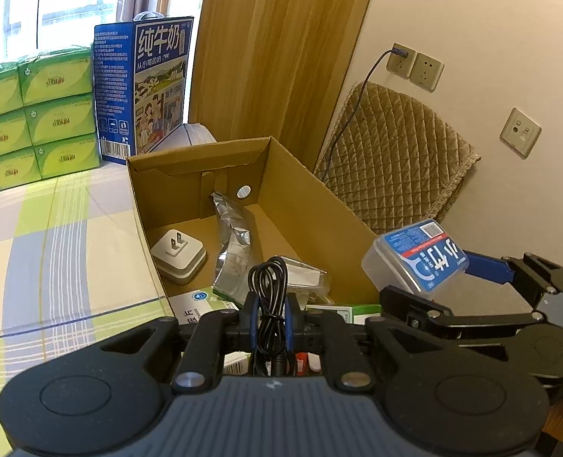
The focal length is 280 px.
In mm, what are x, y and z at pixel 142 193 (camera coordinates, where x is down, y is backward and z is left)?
(-46, -339, 183)

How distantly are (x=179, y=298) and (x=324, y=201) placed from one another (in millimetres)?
205

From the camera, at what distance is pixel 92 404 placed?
1.66 inches

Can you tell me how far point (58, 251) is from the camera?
0.317 metres

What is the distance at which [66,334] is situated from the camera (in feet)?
0.808

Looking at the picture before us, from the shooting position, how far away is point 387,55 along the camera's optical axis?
2.183 feet

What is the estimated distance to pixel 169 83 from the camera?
501 mm

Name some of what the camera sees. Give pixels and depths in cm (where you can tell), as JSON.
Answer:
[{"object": "cable", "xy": [268, 289]}, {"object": "box", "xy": [309, 201], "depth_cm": 36.8}]

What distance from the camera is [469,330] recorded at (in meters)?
0.111

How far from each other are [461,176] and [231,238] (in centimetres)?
52.9

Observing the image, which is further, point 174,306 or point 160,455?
point 174,306

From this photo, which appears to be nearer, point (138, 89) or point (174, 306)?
point (174, 306)

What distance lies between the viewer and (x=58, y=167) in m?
0.403

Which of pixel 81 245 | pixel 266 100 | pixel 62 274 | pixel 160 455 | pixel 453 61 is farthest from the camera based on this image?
pixel 266 100

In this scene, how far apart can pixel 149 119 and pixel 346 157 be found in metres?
0.561

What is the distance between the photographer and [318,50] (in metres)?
0.693

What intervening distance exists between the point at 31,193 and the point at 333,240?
1.753 ft

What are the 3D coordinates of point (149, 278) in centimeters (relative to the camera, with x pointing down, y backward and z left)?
(6.5, -33.6, 17.2)
